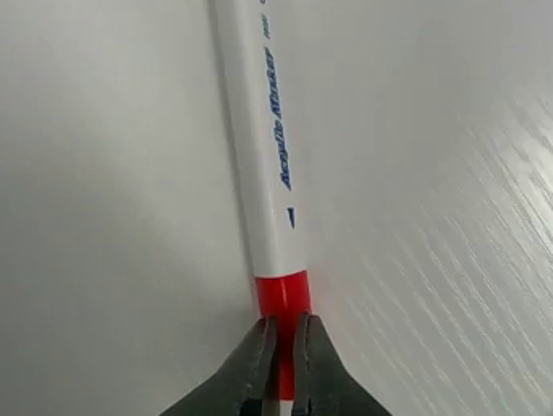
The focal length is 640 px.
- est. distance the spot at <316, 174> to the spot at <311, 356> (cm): 5
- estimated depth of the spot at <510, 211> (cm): 15
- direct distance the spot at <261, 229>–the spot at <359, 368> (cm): 4
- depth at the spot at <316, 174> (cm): 15
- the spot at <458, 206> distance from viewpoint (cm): 15
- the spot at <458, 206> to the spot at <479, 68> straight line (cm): 3
